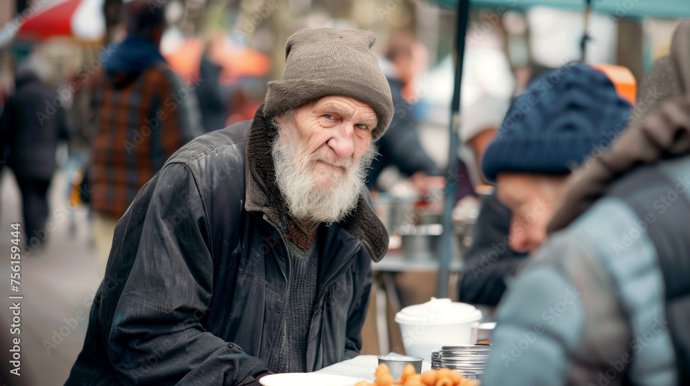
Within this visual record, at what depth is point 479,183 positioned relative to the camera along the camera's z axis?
6.43 metres

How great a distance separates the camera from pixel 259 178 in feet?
7.97

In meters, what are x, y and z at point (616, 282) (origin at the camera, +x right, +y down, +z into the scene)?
(0.45, 0.15, 1.09)

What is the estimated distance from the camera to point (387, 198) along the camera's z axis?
16.9 ft

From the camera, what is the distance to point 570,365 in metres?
1.11

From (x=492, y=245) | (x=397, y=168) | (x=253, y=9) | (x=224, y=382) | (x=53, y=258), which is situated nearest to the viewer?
(x=224, y=382)

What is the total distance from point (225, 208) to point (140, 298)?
1.40 feet

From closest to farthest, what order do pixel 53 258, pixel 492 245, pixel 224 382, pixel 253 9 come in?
pixel 224 382 < pixel 492 245 < pixel 53 258 < pixel 253 9

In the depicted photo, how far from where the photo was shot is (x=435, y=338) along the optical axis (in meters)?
2.37

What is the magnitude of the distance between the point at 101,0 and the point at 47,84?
126 cm

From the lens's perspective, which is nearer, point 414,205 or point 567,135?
point 567,135

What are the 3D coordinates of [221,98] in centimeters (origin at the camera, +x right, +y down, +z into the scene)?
(-150, -114, 789)

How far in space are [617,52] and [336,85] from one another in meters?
6.33

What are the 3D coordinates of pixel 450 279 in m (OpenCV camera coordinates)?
(0.77, 0.63, 4.76)

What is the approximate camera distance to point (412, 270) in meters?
4.65

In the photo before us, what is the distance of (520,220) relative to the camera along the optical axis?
270 cm

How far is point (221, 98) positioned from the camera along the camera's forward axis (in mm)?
7914

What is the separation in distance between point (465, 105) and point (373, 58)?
454 centimetres

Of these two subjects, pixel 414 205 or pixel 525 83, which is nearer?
pixel 414 205

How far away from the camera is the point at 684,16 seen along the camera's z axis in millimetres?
4711

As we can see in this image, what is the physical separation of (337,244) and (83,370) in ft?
3.44

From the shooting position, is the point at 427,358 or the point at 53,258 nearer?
the point at 427,358

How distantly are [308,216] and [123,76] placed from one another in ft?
9.10
